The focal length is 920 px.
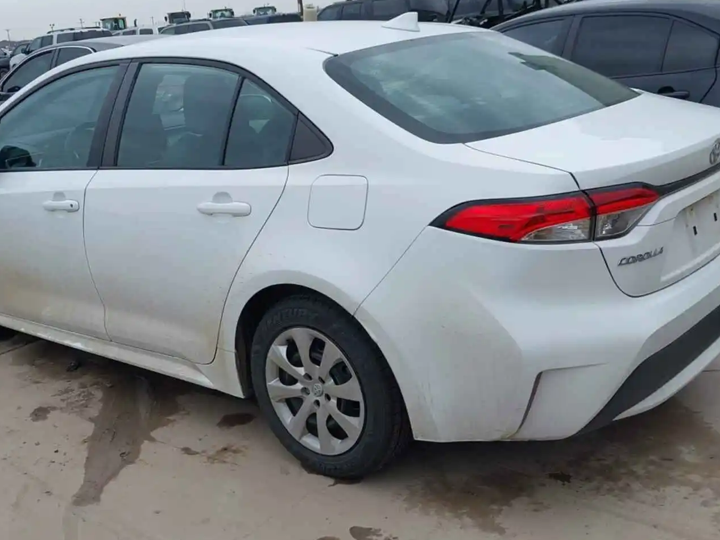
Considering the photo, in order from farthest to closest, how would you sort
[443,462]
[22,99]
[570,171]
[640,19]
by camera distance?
[640,19], [22,99], [443,462], [570,171]

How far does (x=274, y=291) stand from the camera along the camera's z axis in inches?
131

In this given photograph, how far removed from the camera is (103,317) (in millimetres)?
4014

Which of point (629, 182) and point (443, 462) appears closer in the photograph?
point (629, 182)

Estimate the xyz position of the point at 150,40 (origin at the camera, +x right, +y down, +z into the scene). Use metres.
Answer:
(-1.02, -1.12, 4.51)

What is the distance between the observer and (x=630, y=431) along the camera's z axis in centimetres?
362

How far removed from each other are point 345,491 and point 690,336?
1.33 meters

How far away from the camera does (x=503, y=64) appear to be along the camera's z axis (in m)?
3.75

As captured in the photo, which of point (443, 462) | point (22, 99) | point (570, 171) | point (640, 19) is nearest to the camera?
point (570, 171)

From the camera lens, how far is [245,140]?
3.46 metres

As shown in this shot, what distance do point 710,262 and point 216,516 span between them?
195 cm

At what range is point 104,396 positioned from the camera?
14.3ft

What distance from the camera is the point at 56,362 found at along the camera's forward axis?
4844mm

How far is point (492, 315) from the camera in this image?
2765mm

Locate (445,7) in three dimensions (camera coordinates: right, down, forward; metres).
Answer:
(1.75, -5.41, 19.14)

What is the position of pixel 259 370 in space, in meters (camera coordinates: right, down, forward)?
(-0.38, 0.38, 3.47)

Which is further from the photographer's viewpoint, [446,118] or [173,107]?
[173,107]

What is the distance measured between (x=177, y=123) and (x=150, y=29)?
2369cm

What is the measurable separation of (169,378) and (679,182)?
8.52 feet

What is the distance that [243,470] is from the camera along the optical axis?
3.57 metres

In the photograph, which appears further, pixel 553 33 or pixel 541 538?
pixel 553 33

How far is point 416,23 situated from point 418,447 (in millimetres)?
1796

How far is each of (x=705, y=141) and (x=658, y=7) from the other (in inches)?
120
